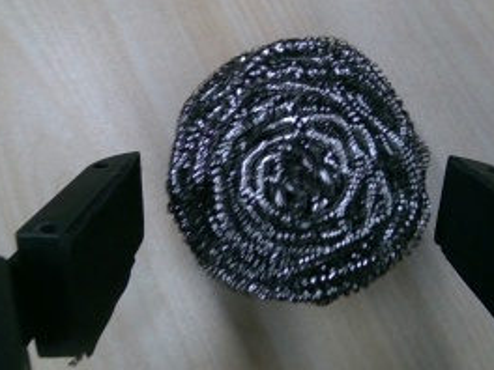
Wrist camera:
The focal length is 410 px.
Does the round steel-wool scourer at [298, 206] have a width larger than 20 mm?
yes
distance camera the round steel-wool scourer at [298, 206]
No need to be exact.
0.08 m
